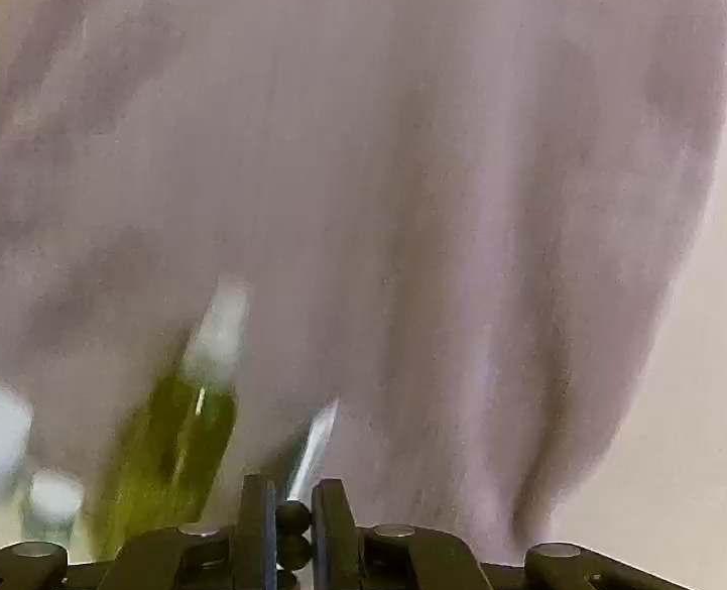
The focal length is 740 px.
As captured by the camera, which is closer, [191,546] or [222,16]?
[191,546]

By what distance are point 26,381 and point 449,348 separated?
24.4cm

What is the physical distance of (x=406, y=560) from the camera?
0.299 feet

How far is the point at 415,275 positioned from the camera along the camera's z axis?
36.6cm

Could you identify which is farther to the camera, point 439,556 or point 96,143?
point 96,143

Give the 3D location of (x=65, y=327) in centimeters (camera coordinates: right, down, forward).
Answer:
(-16.8, 1.8, 40.1)

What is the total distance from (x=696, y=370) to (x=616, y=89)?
0.162 meters

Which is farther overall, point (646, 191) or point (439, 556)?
point (646, 191)

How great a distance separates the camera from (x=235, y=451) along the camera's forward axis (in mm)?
392

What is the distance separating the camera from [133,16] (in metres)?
0.374

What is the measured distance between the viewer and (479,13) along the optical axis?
1.142ft

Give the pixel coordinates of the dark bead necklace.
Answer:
(290, 516)

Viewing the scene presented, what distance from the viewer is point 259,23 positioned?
364mm

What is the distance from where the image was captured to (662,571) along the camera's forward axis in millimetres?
409

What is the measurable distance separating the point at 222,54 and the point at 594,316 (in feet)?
0.749

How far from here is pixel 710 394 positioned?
394mm

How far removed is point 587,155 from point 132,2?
25.1 centimetres

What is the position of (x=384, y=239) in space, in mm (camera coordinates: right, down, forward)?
(10, -27, 367)
